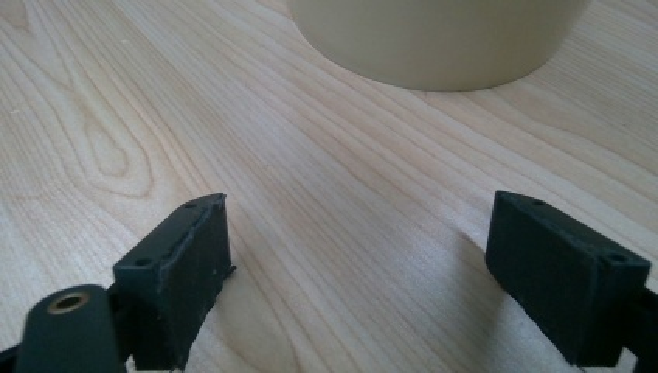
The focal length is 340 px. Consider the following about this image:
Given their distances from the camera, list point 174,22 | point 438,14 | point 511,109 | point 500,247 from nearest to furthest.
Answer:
1. point 500,247
2. point 438,14
3. point 511,109
4. point 174,22

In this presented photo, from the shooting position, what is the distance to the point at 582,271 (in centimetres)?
6.1

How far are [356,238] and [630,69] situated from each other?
0.457 feet

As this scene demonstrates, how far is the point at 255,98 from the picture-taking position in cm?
13.3

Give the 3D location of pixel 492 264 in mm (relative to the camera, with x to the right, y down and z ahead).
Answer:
(47, 22, 95)

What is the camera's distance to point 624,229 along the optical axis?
0.348 feet

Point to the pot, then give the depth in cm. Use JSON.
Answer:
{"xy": [435, 39], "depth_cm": 11.4}

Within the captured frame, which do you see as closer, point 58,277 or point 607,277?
point 607,277

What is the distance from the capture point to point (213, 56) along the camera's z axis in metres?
0.145

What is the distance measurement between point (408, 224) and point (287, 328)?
1.89 inches

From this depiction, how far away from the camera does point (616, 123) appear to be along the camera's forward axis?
0.126 metres

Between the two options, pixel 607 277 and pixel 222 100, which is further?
pixel 222 100

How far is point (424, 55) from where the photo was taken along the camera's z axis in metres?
0.120

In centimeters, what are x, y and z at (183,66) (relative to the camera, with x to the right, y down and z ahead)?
(-6.1, -5.2, 14.2)

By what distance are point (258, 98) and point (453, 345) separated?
108 millimetres

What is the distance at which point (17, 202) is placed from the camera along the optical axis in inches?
4.38

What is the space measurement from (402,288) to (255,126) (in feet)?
0.253

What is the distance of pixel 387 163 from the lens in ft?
0.388
